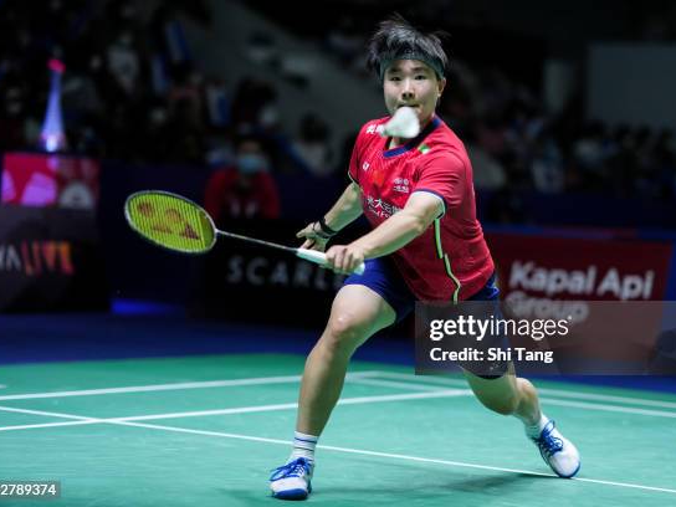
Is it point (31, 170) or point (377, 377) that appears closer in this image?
point (377, 377)

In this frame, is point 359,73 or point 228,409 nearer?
point 228,409

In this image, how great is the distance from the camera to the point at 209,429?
1427 cm

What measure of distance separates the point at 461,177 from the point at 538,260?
11882 mm

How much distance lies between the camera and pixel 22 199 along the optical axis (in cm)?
2763

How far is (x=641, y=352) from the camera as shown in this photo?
2097cm

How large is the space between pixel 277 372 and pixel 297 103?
21.5 metres

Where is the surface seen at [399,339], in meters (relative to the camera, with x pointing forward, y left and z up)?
(24.25, -0.56, -0.79)

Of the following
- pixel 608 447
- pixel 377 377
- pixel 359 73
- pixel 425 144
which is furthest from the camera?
pixel 359 73

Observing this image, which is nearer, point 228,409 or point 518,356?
point 228,409

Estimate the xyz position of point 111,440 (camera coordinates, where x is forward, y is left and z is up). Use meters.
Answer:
(13.29, 1.14, -0.94)

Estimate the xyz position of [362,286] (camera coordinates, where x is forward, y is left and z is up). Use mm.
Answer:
(11213, -103, -139)

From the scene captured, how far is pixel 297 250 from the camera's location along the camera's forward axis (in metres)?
10.3

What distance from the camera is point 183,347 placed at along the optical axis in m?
22.2

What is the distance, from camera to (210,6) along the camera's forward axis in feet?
134

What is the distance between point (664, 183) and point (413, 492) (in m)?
28.5

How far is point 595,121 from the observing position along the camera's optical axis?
4717 centimetres

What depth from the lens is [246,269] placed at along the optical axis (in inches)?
1006

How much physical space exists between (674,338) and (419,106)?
10230 mm

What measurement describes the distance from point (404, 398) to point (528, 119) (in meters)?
27.7

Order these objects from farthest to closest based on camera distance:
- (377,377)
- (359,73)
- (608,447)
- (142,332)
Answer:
(359,73) > (142,332) > (377,377) > (608,447)

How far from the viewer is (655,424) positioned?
15.8 metres

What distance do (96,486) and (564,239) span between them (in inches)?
466
